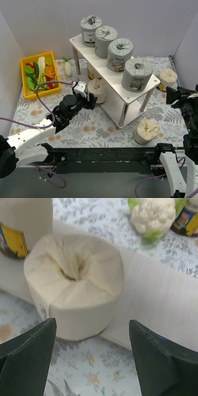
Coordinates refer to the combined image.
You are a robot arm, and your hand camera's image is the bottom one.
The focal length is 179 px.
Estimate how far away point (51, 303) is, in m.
0.178
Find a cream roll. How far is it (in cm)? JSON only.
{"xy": [73, 282], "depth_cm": 19.2}
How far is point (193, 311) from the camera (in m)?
0.327
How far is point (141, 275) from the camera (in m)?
0.351
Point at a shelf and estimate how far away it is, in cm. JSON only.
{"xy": [165, 304], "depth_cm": 32.5}
